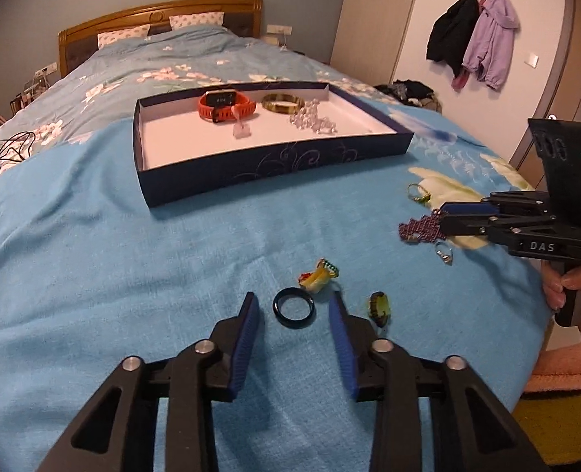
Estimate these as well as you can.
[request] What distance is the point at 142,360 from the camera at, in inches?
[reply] 2.6 inches
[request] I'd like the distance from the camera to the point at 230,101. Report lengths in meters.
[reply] 0.294 meters
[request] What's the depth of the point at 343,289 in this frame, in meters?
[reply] 0.145 meters
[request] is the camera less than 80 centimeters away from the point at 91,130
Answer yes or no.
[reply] yes
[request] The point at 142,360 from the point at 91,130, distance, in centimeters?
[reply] 50.5 centimeters
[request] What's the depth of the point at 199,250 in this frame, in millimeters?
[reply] 148 millimeters
